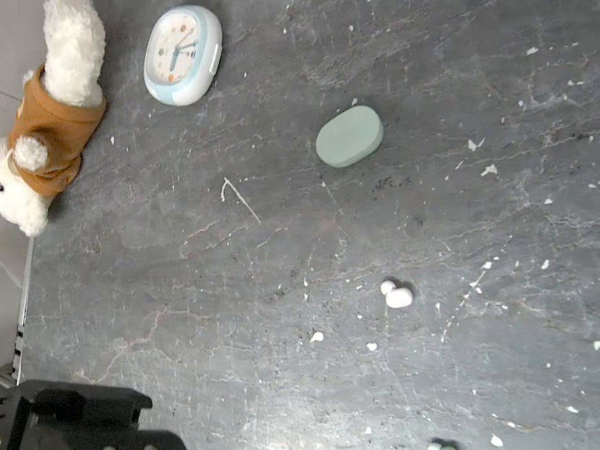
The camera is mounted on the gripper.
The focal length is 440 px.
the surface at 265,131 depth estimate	49.8 centimeters
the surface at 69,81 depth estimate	50.3 centimeters
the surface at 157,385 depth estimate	51.1 centimeters
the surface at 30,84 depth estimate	53.0 centimeters
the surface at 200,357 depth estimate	49.3 centimeters
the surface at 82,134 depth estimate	56.0 centimeters
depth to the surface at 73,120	53.5 centimeters
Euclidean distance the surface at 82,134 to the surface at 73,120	2.8 centimeters
